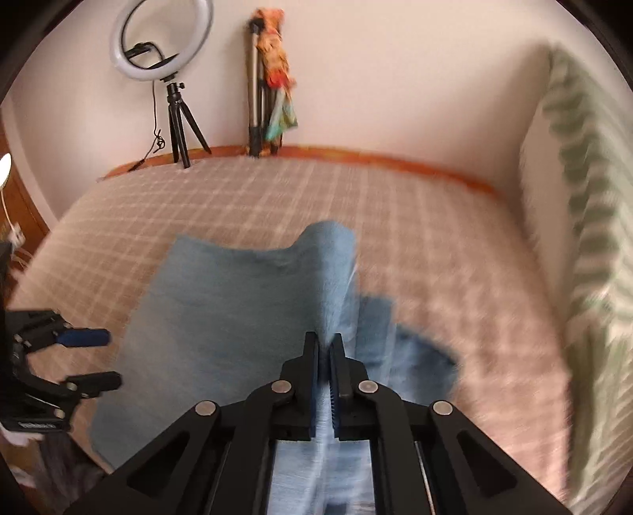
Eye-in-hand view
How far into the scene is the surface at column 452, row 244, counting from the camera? I'd estimate 336 millimetres.
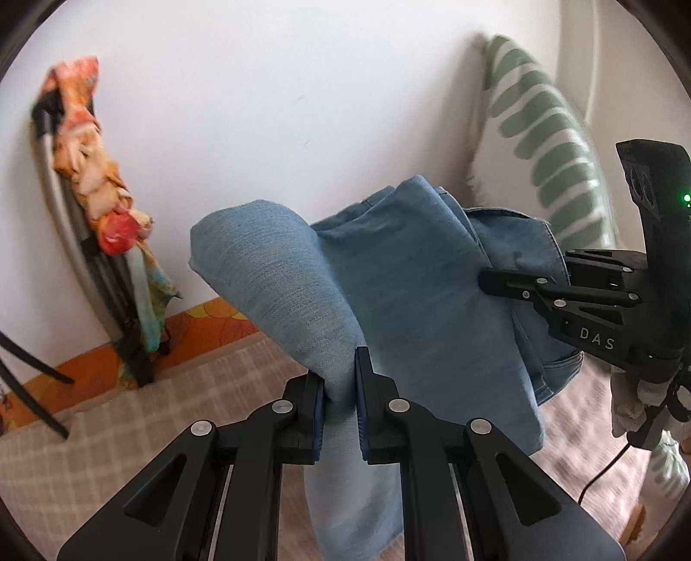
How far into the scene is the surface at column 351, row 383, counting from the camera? I'd estimate 107 millimetres.
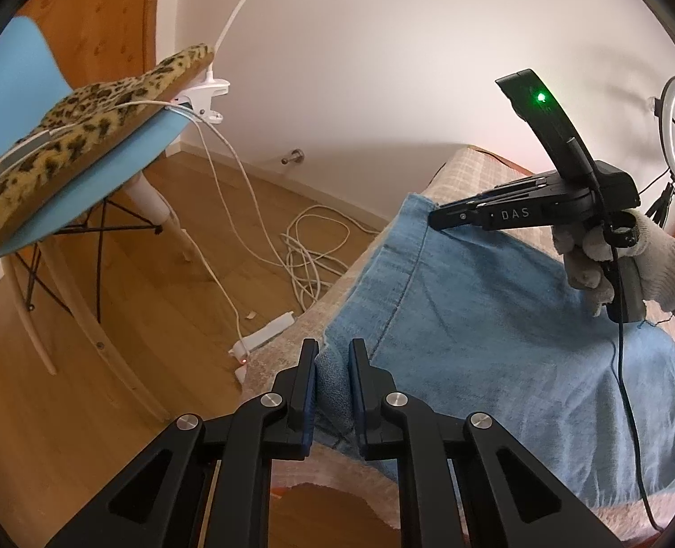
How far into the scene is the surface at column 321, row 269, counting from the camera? I'd estimate 703 millimetres.
